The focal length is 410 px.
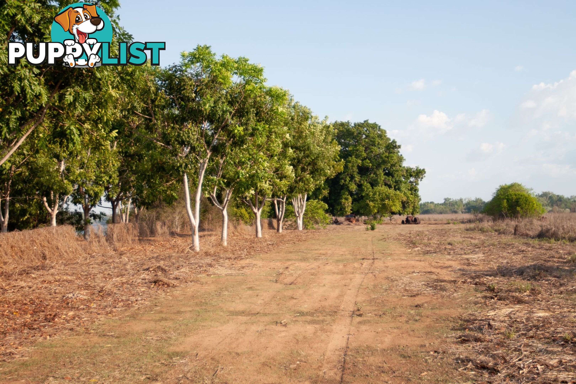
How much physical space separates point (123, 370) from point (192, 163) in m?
11.4

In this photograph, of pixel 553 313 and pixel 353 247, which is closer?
pixel 553 313

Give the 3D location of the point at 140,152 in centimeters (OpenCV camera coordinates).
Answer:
(-610, -165, 1684)

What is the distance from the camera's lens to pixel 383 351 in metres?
5.25

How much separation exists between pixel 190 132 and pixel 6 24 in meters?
8.04

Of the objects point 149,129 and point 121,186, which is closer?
point 149,129

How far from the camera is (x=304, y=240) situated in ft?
80.4

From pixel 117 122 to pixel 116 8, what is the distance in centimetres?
670

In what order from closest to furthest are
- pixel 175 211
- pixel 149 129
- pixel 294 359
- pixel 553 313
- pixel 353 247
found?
pixel 294 359 → pixel 553 313 → pixel 149 129 → pixel 353 247 → pixel 175 211

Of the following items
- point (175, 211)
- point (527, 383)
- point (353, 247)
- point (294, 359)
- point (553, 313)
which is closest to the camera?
point (527, 383)

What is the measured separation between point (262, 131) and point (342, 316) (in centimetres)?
1171

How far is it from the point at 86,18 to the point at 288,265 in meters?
8.85

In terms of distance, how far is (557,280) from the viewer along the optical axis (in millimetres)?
9180

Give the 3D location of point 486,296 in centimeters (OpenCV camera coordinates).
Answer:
(394, 207, 811)

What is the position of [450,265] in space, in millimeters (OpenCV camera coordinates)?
(4965, 2263, 12500)

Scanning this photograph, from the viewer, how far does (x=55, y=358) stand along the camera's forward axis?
5168 mm

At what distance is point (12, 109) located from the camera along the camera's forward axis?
798cm

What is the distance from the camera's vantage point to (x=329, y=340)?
5.71 m

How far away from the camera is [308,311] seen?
7.27m

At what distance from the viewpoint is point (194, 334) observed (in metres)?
6.07

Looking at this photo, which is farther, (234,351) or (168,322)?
(168,322)

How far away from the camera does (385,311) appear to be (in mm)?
7148

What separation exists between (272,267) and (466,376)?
8.85 meters
